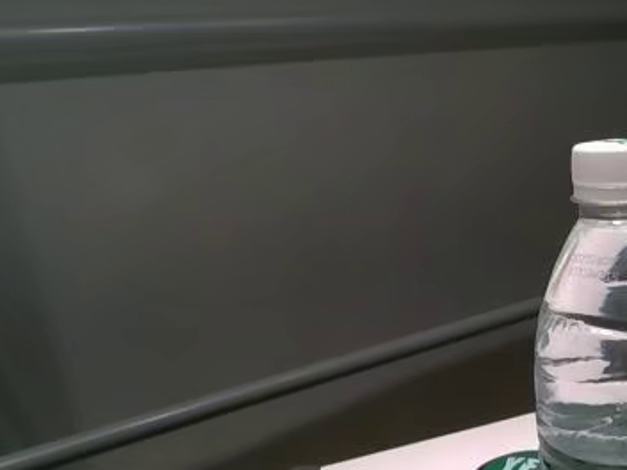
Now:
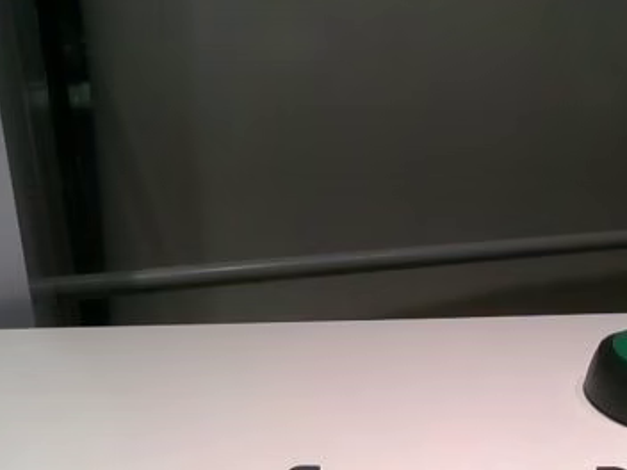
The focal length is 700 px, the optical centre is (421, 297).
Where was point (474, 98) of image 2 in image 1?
[334, 202]
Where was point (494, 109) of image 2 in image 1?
[356, 208]
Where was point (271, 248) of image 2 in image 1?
[148, 393]
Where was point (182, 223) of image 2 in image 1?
[43, 387]
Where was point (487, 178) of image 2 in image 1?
[363, 277]
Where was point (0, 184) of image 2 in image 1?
out of view
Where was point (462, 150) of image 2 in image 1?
[332, 254]
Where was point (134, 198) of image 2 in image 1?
out of view
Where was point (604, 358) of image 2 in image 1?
out of view
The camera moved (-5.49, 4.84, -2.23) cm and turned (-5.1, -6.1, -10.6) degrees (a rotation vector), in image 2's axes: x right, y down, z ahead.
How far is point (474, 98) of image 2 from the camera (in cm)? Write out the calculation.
In image 1: (334, 202)
Lens distortion: small
Without the rotation = (334, 202) rotated by (5.1, 6.1, 10.6) degrees = (433, 131)
Disparity in x = 433 - 474 = -41 px
Pixels from centre = 433 - 421 = 12 px
Depth = (focal length * move right - pixels from centre * move ahead) / disparity = (700 * (-5.49) - 12 * (-2.23)) / (-41) = (-3843 - (-26.76)) / (-41) = -3816.24 / (-41) = 93.1 cm
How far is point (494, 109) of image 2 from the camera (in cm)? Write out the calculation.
In image 1: (356, 208)
Lens distortion: small
Without the rotation = (356, 208) rotated by (5.1, 6.1, 10.6) degrees = (453, 141)
Disparity in x = 453 - 494 = -41 px
Pixels from centre = 453 - 421 = 32 px
Depth = (focal length * move right - pixels from centre * move ahead) / disparity = (700 * (-5.49) - 32 * (-2.23)) / (-41) = (-3843 - (-71.36)) / (-41) = -3771.64 / (-41) = 92.0 cm
